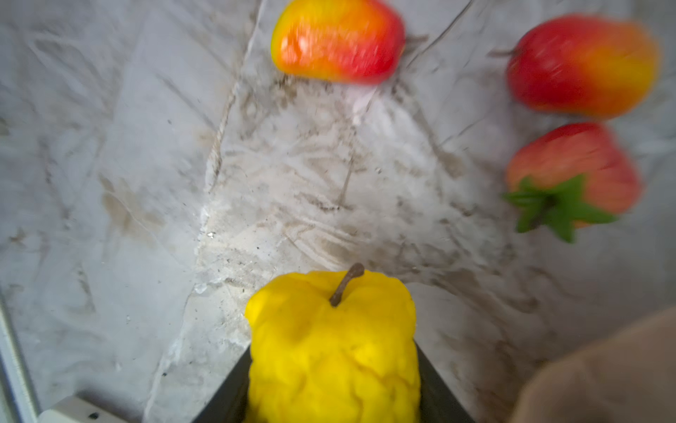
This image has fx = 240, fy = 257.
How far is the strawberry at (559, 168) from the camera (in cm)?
12.4
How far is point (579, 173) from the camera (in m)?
0.12
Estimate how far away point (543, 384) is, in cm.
10.9
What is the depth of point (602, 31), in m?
0.13
